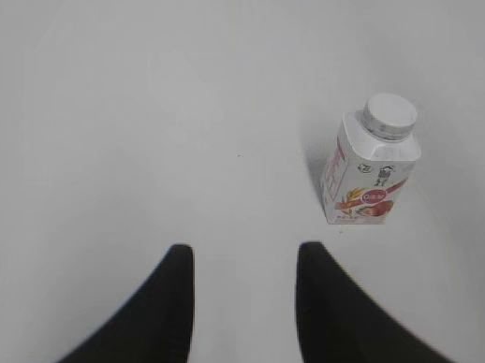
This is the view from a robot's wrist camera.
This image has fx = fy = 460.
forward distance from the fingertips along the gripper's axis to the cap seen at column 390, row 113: 22.5 cm
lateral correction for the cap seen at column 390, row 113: right
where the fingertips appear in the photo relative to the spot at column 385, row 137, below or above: below
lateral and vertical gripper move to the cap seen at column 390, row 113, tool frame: 10.8 cm right; 2.5 cm down
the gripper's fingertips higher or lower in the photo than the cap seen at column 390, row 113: lower
